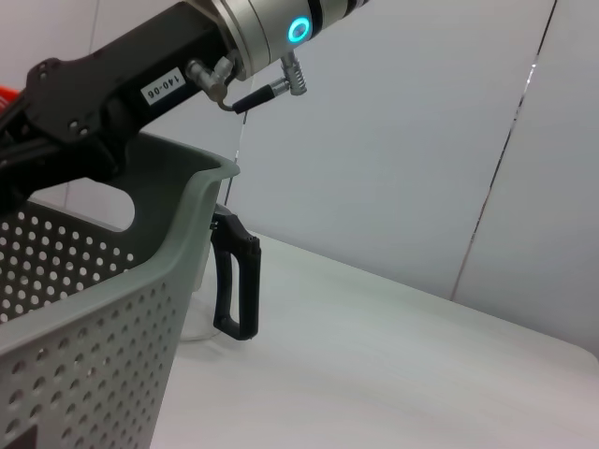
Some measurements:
- which one closer to camera, the spot at pixel <313, 395> or the spot at pixel <177, 192>?
- The closer one is the spot at pixel <177, 192>.
- Straight-line distance, the spot at pixel <245, 205> to the spot at pixel <50, 333>? Use inches.
- Approximately 30.5 inches.
- Give the 3D distance separating the spot at pixel <559, 273> and the spot at pixel <542, 77>. Use inches.
- It comes to 10.9 inches.
- what's the gap in depth from the spot at pixel <50, 333> to the spot at pixel <542, 77>
Use inches.
- by 24.6 inches
- Find the distance between the spot at pixel <336, 392> and the camera. Use inches.
- Roughly 19.5 inches from the viewpoint.
- How far does the spot at pixel <245, 205> lie from the point of view of this shot? Use inches.
- It's 37.0 inches away.
- What depth would a depth sensor at the camera report for the spot at pixel <559, 273>? Use inches.
- The spot at pixel <559, 273> sits about 32.4 inches away.
